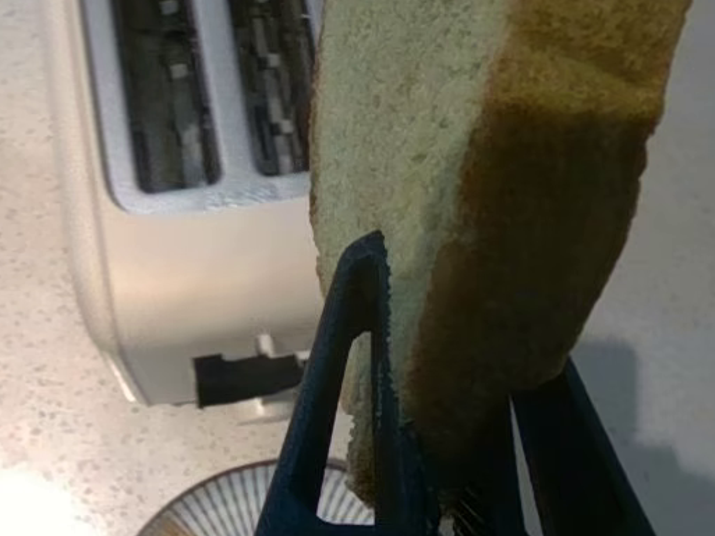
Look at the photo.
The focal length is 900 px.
Prompt: For this image, determine the depth of the surface at (417, 482). A rough figure will do.
Response: 0.09 m

Prompt: The surface at (404, 526) vs the surface at (3, 180): is the first one farther from the camera? (yes/no)
Response: no

Prompt: please estimate depth for the surface at (633, 348)
A rough figure will do.
Response: 0.48 m

Prompt: Report the point-to-point distance between the surface at (404, 526) and the surface at (639, 80). A rough figure will do.
Response: 0.04 m

